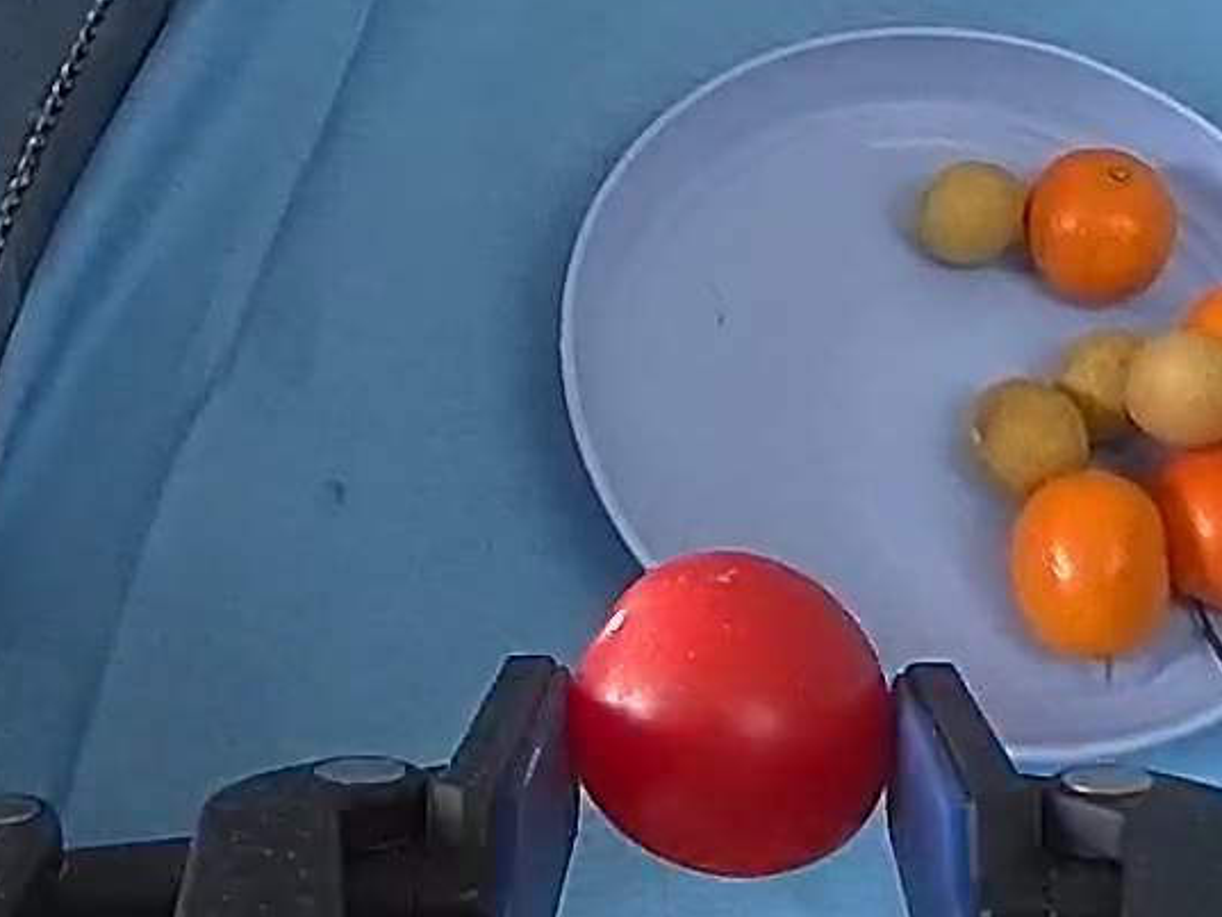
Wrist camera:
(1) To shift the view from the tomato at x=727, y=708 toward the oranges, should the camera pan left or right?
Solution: Right
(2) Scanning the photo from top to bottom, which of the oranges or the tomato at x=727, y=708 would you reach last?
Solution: The tomato
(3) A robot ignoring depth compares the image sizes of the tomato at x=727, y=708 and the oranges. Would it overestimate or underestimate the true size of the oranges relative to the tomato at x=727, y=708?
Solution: Underestimate
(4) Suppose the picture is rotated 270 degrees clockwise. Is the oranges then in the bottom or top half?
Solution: Top
